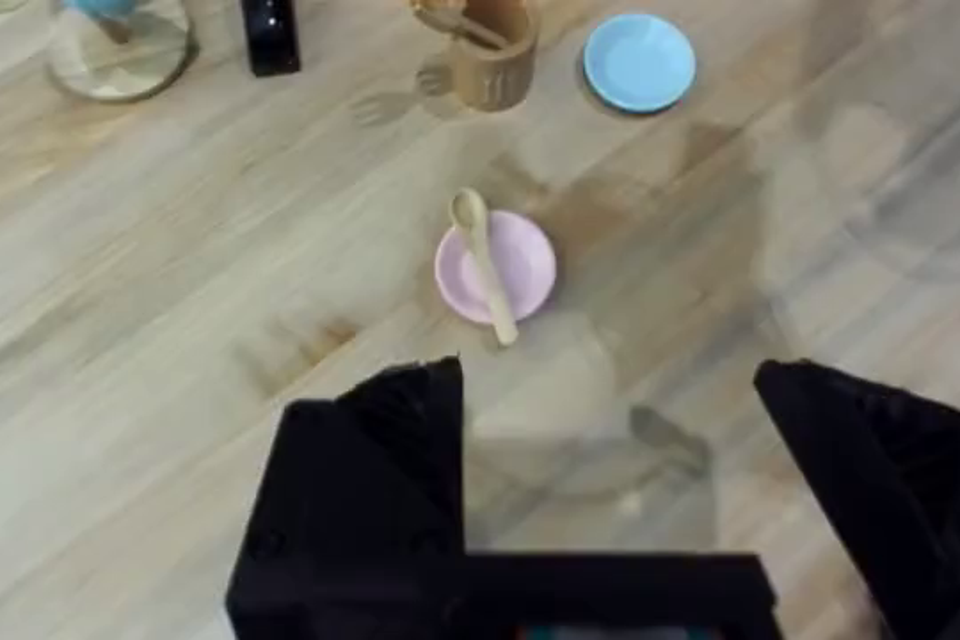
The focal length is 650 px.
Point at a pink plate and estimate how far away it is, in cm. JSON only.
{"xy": [527, 267], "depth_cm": 43.2}
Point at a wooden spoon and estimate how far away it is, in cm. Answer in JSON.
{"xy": [488, 283], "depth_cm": 41.5}
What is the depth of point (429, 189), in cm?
45.0
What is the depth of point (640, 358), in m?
0.423
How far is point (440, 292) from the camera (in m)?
0.432
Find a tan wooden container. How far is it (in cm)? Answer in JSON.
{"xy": [491, 66], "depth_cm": 41.9}
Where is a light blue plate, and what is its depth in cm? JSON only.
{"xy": [642, 64], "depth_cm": 47.1}
